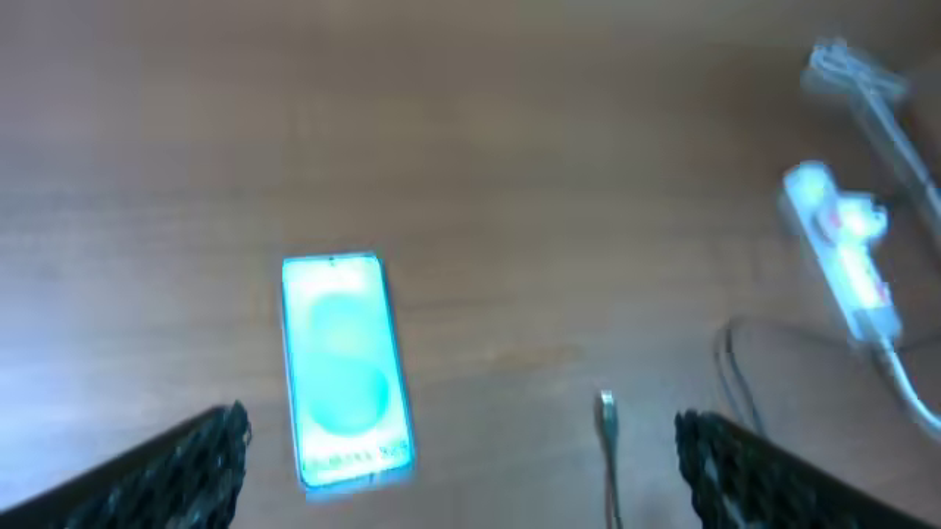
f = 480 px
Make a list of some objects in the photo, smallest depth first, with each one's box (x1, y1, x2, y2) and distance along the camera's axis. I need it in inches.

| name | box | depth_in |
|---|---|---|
| smartphone | [282, 253, 415, 495] | 12.0 |
| black charging cable | [713, 316, 941, 438] | 16.6 |
| white cable | [881, 342, 941, 439] | 19.4 |
| white power strip | [782, 162, 901, 347] | 19.7 |

